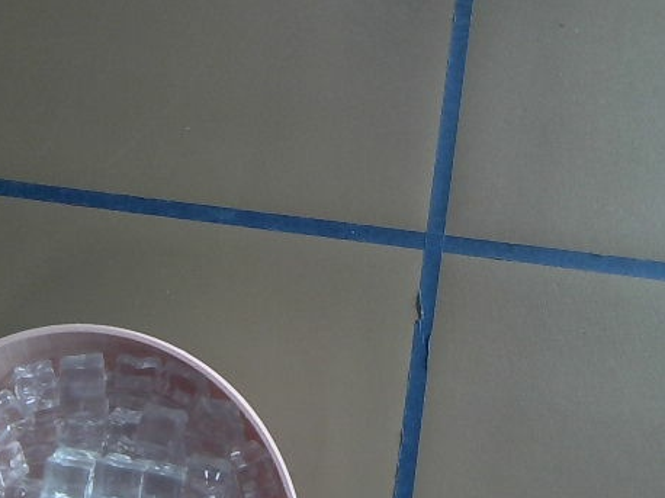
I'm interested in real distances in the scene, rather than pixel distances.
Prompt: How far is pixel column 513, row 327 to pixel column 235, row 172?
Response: 182 millimetres

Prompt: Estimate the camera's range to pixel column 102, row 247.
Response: 395 millimetres

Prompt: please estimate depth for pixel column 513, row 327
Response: 381 millimetres

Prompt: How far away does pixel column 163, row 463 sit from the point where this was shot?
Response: 330 millimetres

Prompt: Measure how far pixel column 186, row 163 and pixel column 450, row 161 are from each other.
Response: 156 millimetres

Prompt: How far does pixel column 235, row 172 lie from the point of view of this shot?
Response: 395 millimetres

